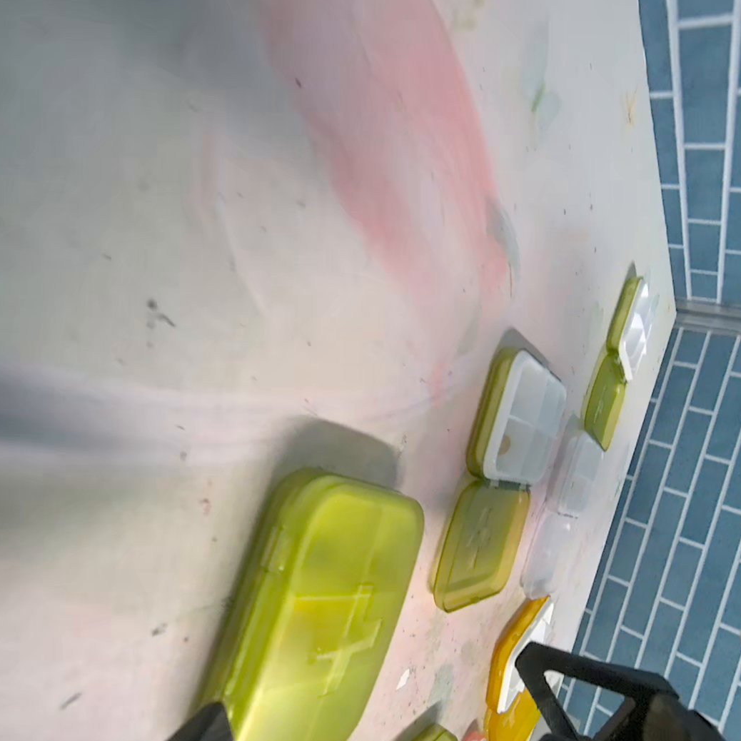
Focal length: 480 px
1. What's the distance from the claw tips to the green lid near (x=313, y=612)? In cm, please. No need to be exact.
7
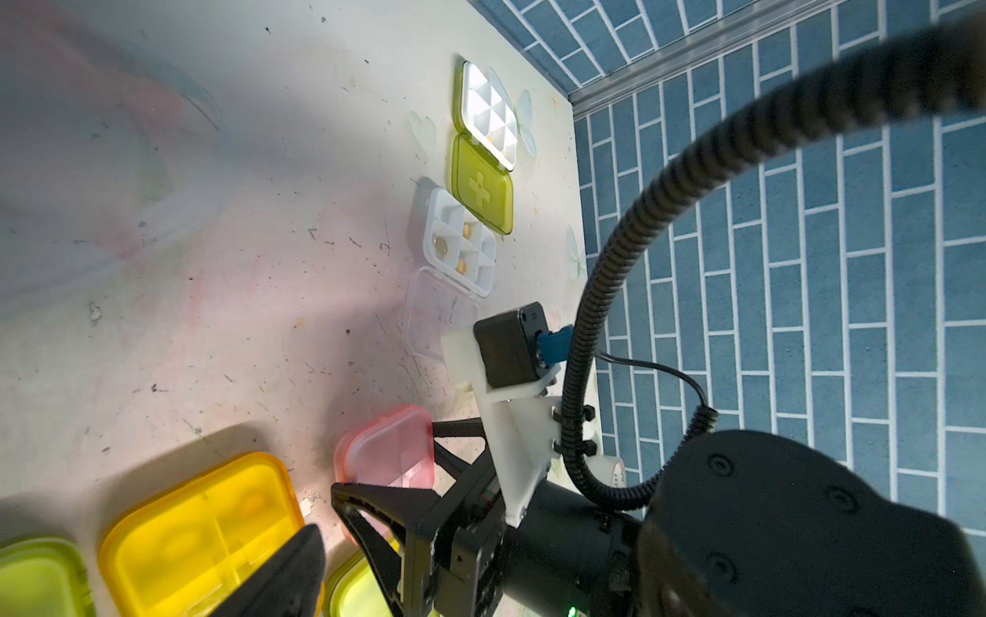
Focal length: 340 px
2. What's the distance from the claw tips to the green lid near (x=480, y=183)? In cm, please. No need to be exact.
32
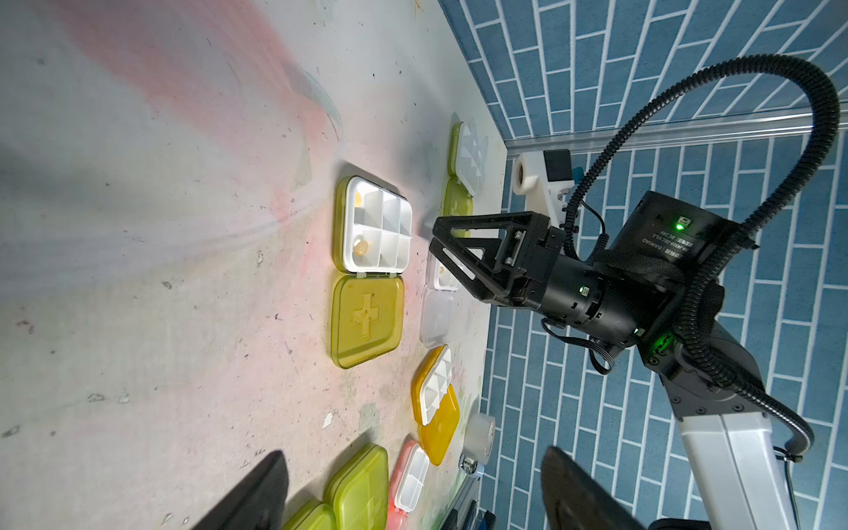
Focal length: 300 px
3. What's the distance from the claw tips to the white compartmented tray near (x=378, y=212)? In cm, please. No need to be exact.
19
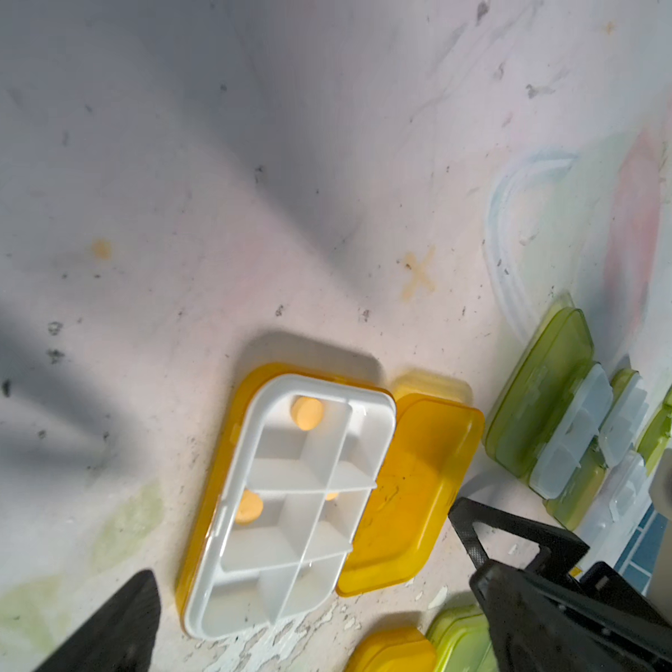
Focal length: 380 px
4. What's the distance from the claw tips to the opaque white plastic tray near (x=269, y=570)? In cm, please. No need to be exact.
7
